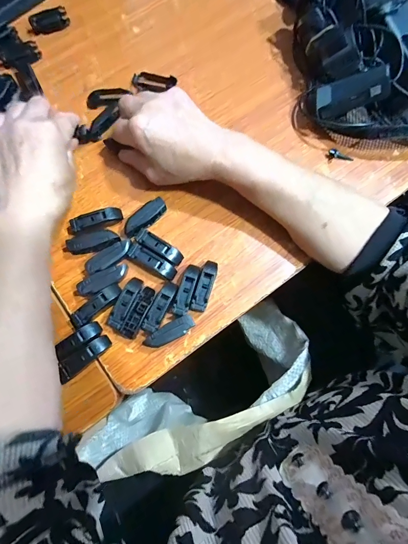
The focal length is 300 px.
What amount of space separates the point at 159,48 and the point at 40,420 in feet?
1.465

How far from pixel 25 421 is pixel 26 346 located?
55 mm

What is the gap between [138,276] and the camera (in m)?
0.327

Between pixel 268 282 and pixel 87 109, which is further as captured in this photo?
pixel 87 109

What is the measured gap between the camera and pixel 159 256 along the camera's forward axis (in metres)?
0.318

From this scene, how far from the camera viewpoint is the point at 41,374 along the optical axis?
24.6cm

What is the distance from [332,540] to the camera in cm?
17.6

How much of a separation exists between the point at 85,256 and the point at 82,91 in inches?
8.48

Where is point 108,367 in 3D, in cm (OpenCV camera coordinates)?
(-9.9, 9.9, 30.9)

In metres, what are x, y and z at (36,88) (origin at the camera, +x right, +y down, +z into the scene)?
(-0.203, -0.223, 0.364)

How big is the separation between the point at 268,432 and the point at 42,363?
0.224 meters

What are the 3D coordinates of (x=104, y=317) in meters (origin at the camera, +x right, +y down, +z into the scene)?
(-0.105, 0.048, 0.316)

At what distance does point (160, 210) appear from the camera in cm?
33.4

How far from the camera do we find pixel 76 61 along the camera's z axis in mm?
390

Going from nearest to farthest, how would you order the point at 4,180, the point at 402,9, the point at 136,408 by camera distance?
1. the point at 4,180
2. the point at 402,9
3. the point at 136,408

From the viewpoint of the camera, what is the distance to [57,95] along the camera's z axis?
1.227ft

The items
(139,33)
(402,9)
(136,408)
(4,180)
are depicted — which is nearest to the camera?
(4,180)

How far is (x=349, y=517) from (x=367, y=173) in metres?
0.327

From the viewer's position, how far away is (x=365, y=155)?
363 mm

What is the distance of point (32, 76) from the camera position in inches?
14.77

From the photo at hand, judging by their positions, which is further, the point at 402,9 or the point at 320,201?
the point at 402,9

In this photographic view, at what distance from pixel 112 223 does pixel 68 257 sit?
2.50 inches

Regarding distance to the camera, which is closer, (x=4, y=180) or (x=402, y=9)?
(x=4, y=180)
